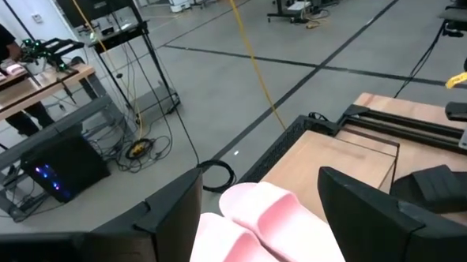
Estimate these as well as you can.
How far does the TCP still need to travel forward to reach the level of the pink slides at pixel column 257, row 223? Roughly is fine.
Around 23 centimeters.
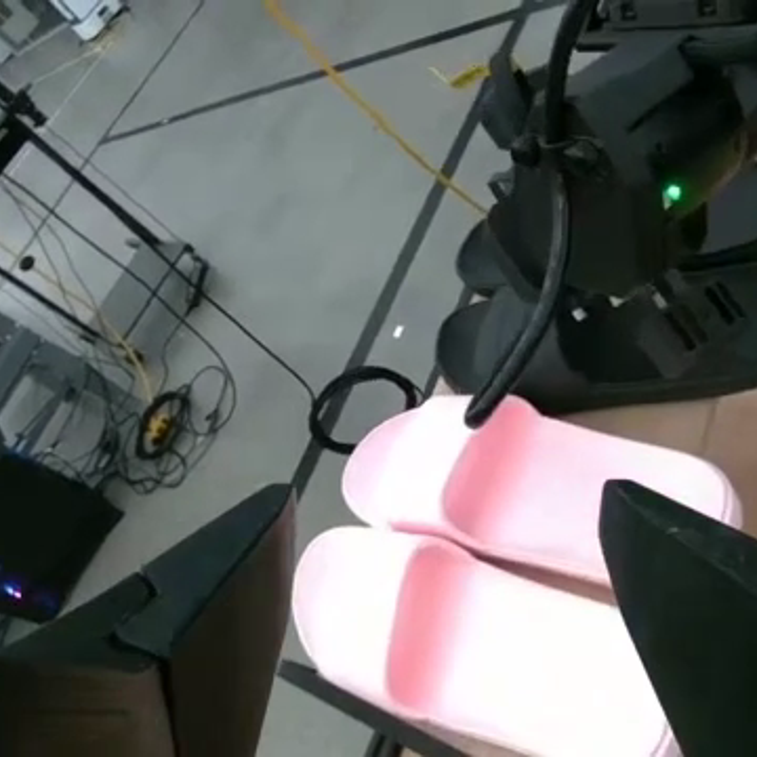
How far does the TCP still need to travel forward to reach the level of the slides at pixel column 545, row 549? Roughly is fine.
Around 22 centimeters.
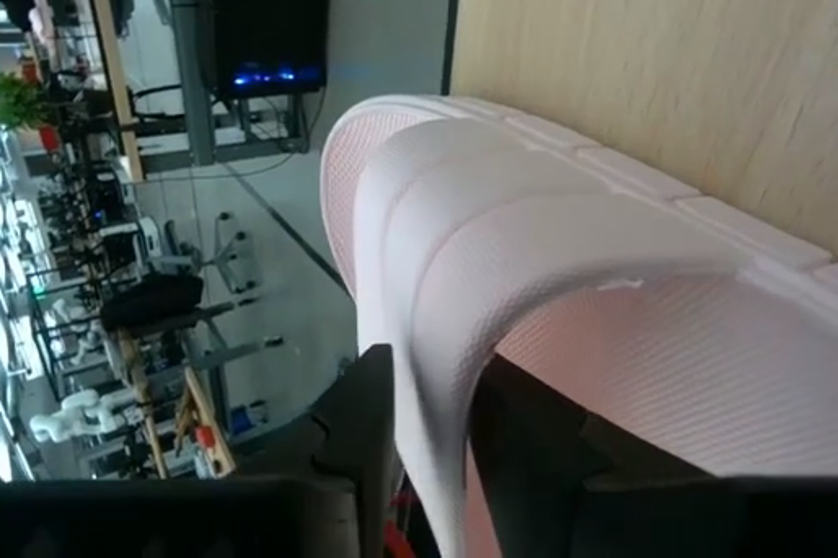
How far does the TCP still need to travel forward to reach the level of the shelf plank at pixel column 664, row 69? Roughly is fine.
Around 2 centimeters.
